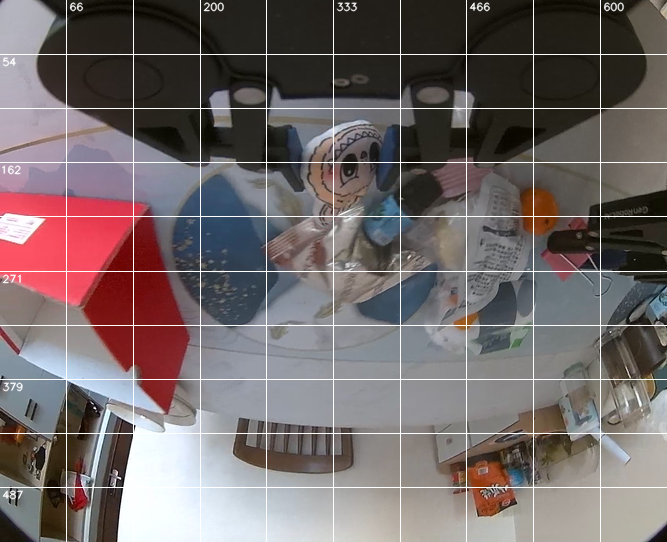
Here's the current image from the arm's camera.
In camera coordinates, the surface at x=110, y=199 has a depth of 21.0 cm.
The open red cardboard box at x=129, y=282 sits 19.9 cm from the camera.
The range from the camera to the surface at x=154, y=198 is 21.5 cm.
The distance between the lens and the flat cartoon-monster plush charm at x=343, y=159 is 11.7 cm.
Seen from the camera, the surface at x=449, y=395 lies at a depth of 47.6 cm.
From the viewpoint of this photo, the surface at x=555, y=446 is 66.0 cm away.
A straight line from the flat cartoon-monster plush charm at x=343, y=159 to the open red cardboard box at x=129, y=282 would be 19.1 cm long.
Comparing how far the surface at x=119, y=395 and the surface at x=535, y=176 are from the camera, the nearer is the surface at x=535, y=176.
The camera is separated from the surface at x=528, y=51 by 3.8 cm.
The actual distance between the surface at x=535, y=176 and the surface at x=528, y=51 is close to 20.6 cm.
